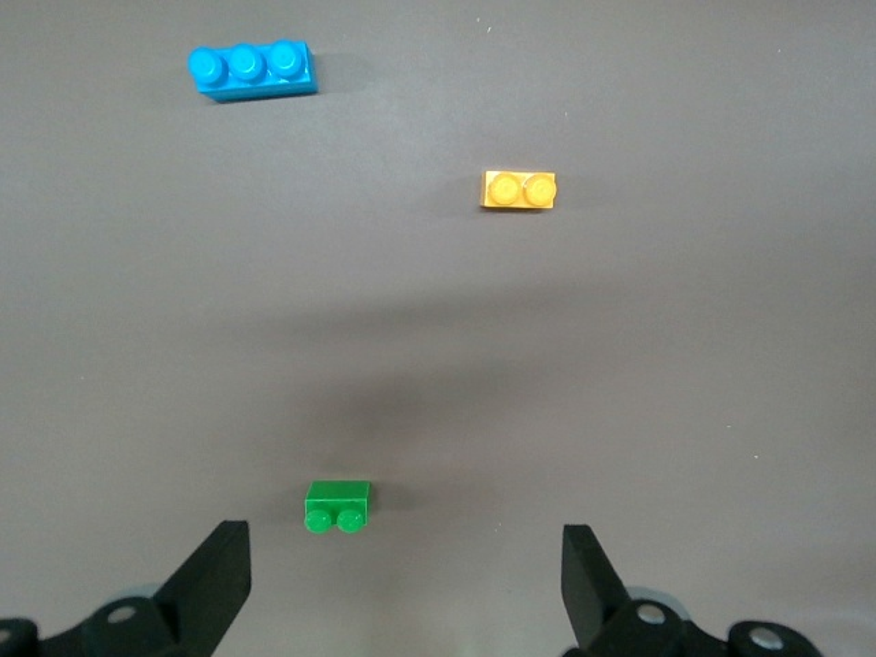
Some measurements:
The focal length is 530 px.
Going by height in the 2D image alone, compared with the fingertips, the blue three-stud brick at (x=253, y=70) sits higher.
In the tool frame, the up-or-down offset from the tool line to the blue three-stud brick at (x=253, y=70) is 25 cm up.
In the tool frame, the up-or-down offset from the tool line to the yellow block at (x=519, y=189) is 16 cm up.
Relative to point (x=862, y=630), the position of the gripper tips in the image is higher.
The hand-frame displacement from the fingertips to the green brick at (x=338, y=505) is 10 cm left, 15 cm down and 37 cm forward.
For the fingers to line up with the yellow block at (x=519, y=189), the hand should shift 8 cm right.
